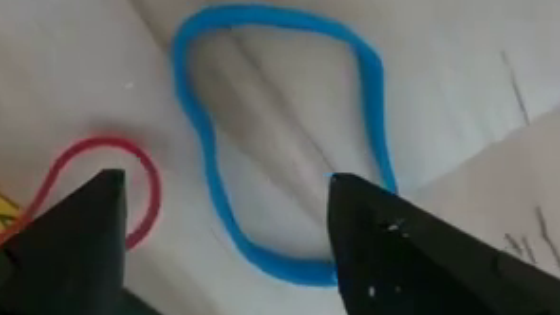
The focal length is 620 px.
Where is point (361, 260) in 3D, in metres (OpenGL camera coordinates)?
(0.011, -0.015, -0.097)

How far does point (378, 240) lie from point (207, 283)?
58mm

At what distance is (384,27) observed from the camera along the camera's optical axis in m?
0.122

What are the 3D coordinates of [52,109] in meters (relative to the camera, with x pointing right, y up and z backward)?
(-0.043, 0.009, -0.110)

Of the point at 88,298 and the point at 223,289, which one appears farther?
the point at 223,289

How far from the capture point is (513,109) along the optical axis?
0.454ft

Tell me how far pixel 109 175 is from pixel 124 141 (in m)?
0.016

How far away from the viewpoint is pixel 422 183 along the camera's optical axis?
5.55 inches

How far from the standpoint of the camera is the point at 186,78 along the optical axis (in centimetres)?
11.4

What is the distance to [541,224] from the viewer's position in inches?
6.11

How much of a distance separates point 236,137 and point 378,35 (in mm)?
34

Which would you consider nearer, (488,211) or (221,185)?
(221,185)

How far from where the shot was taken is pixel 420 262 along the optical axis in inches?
3.16

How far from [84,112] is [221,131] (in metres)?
0.027

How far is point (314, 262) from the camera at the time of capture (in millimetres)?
143

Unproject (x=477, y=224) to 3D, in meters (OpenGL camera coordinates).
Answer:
(0.043, -0.015, -0.150)

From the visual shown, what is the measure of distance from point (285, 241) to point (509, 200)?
0.168 feet

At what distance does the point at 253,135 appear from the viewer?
125mm

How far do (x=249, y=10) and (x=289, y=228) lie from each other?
4.9cm

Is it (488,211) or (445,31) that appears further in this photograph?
(488,211)

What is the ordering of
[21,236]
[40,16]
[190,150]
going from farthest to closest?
[190,150]
[40,16]
[21,236]

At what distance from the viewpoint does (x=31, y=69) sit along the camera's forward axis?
0.347 feet

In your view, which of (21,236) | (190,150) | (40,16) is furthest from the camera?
(190,150)
